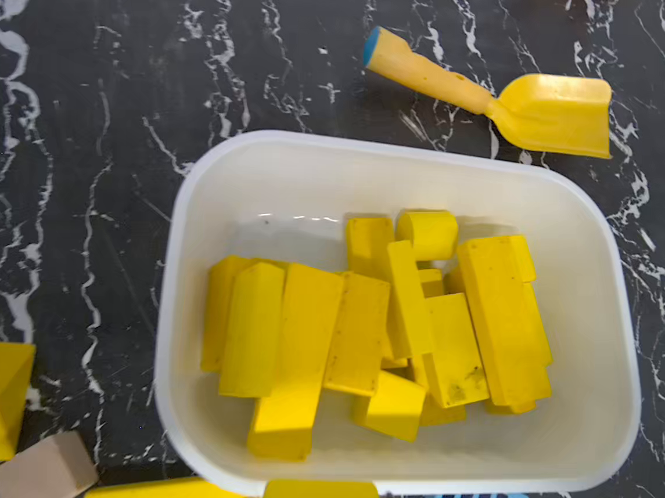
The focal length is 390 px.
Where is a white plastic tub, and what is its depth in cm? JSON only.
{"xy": [271, 191], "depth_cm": 23.1}
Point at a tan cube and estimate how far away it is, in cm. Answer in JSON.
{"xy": [50, 472], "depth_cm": 18.2}
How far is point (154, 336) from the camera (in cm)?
23.3
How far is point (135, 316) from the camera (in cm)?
23.3
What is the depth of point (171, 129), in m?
0.262
